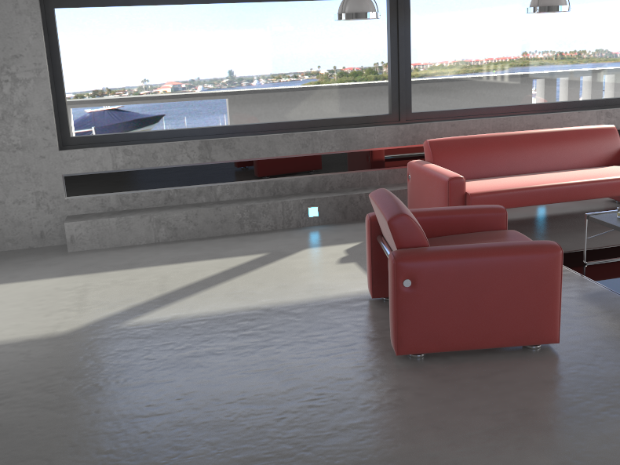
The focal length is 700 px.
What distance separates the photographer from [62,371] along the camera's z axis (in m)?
4.36

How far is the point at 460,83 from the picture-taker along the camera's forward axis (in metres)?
7.95

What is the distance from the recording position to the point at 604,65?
8.34m

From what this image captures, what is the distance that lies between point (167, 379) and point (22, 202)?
368cm

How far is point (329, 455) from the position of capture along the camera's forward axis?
333 centimetres

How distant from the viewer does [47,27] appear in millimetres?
6752

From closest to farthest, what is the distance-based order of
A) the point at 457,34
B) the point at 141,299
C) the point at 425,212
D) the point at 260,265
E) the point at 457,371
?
the point at 457,371 < the point at 425,212 < the point at 141,299 < the point at 260,265 < the point at 457,34

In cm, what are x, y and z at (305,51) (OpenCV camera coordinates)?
(-5, -195, 745)

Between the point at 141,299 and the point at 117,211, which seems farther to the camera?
the point at 117,211

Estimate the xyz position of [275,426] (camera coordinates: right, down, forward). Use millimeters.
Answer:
(-178, 993, 3608)

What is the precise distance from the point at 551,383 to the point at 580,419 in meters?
0.39

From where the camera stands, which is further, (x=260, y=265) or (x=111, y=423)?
(x=260, y=265)

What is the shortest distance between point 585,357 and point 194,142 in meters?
4.55

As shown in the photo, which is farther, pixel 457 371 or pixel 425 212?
pixel 425 212

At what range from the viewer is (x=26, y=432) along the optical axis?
145 inches

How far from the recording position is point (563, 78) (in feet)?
27.1

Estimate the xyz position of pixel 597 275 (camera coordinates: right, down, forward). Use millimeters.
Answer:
(2298, 344, 5532)

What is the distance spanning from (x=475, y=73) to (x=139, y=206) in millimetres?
4081

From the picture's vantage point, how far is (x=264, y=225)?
7.34 metres

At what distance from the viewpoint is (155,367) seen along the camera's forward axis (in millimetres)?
4339

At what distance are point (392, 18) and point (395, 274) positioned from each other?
14.2 feet

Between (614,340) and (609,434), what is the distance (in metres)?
1.14

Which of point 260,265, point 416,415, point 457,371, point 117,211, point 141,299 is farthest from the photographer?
point 117,211
